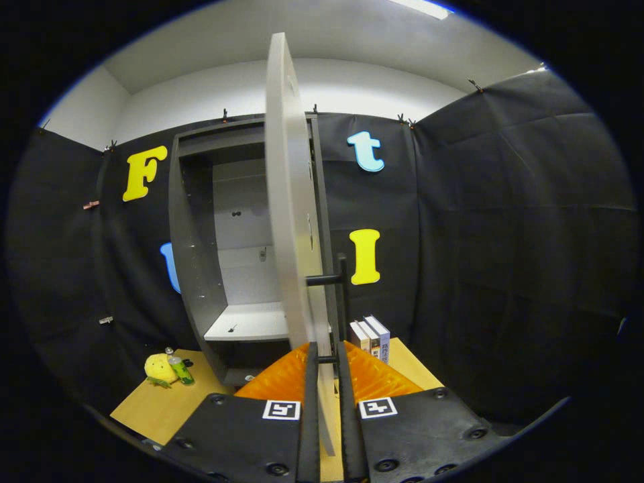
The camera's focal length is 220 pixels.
Euclidean distance the small green bottle located at [180, 369] to the shoe cabinet located at [206, 235] ... 556mm
nearest pick (the orange ribbed mat located at [373, 380], the pale shelf board located at [249, 323]) ... the orange ribbed mat
the shoe cabinet located at [206, 235] distance from lens ... 652mm
the small green bottle located at [180, 369] camera range ... 513mm
pixel [286, 292] camera range ... 139mm
pixel [421, 151] camera depth ... 906mm
lens-to-pixel [258, 169] distance ... 747mm
camera proximity pixel [200, 247] vs pixel [144, 292] ... pixel [200, 247]
